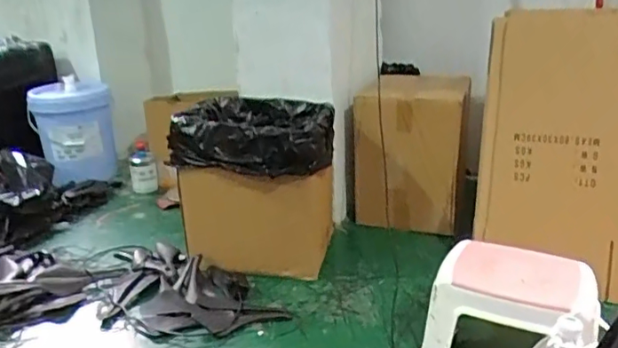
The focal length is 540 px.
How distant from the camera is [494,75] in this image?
4.736 feet

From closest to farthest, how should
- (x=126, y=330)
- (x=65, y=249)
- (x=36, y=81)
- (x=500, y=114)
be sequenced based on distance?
(x=126, y=330) < (x=500, y=114) < (x=65, y=249) < (x=36, y=81)

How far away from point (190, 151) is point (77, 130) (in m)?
0.75

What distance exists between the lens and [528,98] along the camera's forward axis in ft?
4.51

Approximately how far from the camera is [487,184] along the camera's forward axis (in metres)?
1.41

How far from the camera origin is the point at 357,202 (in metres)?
1.72

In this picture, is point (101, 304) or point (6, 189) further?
point (6, 189)

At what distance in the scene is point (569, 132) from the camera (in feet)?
4.38

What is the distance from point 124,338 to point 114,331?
3.8 cm

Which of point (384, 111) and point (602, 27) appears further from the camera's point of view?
point (384, 111)

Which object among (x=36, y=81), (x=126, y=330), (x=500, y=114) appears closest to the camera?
(x=126, y=330)

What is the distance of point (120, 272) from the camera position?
146.2 centimetres

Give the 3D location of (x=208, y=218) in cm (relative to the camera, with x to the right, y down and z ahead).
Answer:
(-26.6, 11.8, 142.1)

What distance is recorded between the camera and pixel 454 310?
1.05 meters

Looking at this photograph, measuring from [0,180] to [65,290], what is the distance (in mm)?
484

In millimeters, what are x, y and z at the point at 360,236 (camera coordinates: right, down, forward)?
(158, 194, 1669)

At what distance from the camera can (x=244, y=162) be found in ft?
4.27

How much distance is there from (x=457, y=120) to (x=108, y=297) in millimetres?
1087

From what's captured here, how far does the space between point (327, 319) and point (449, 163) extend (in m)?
0.65

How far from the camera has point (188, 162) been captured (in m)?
1.30

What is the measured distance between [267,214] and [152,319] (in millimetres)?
389

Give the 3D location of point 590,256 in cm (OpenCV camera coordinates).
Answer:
(68.7, 20.0, 131.1)

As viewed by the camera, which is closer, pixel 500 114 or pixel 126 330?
pixel 126 330
